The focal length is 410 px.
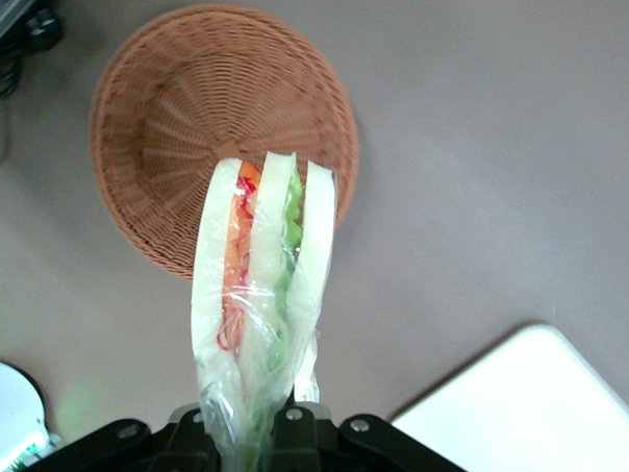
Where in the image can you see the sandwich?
[262,293]

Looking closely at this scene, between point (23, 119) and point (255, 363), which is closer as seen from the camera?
point (255, 363)

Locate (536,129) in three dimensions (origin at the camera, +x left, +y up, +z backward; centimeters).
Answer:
(-24.3, 11.6, -44.4)

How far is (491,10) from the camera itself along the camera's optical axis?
16.64 inches

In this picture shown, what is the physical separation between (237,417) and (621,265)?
52.2cm

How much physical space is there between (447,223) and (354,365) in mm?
219

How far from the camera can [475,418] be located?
0.53 meters

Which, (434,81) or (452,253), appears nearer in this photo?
(434,81)

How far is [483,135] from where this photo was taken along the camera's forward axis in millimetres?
451

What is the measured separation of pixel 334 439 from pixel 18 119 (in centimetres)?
57.2

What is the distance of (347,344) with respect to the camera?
0.53 m

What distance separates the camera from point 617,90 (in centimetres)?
42.8

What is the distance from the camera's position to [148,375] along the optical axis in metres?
0.56

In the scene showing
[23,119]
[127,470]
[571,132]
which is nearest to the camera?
[127,470]

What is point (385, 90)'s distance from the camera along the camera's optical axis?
1.475 ft

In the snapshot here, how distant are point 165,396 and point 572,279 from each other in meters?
0.56

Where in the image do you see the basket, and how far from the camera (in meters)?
(174, 105), 0.464 meters

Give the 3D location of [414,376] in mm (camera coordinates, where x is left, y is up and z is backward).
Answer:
(-132, -185, -526)

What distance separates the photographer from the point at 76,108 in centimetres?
48.7
